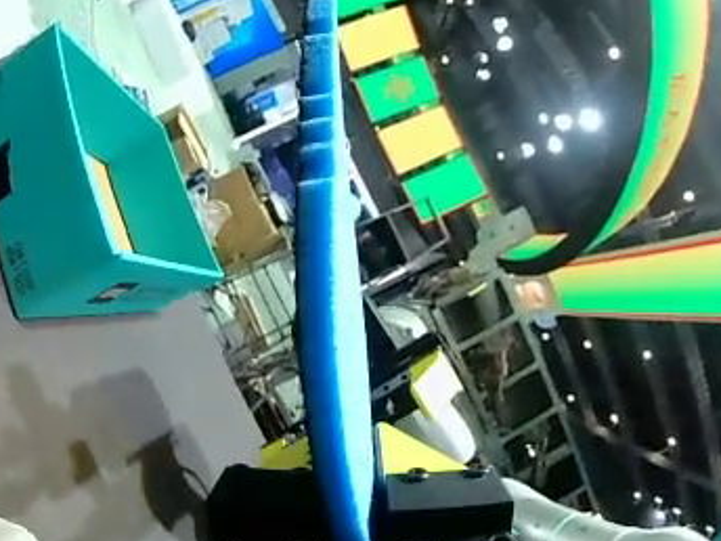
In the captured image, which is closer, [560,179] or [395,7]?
[560,179]

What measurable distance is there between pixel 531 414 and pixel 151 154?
236.9 cm

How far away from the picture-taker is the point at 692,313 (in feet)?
14.394

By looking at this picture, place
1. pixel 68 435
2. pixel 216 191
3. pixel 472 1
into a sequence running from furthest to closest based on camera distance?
1. pixel 472 1
2. pixel 216 191
3. pixel 68 435

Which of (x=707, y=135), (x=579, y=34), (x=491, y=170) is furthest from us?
(x=491, y=170)

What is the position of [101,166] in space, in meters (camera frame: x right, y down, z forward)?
(-0.464, -0.182, 0.683)

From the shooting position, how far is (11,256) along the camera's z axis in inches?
13.51

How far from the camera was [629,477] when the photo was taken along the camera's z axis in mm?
6462

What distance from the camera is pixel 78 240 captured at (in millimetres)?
346

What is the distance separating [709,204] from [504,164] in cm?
367.6

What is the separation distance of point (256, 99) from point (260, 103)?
0.109m

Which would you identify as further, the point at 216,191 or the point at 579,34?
the point at 579,34

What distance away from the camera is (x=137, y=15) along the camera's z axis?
453.7 centimetres

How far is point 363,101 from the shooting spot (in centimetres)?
699.4

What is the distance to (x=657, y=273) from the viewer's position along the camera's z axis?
4832mm

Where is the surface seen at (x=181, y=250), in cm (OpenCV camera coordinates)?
(-30.1, -3.3, 70.5)

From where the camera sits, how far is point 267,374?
2.634 meters

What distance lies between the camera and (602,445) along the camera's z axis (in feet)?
22.247

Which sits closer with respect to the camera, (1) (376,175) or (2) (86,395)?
(2) (86,395)

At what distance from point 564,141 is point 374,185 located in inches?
121.87

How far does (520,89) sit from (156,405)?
22.713ft

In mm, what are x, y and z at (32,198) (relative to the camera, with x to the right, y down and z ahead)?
(-324, -69, 345)

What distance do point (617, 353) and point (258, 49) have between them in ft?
25.938
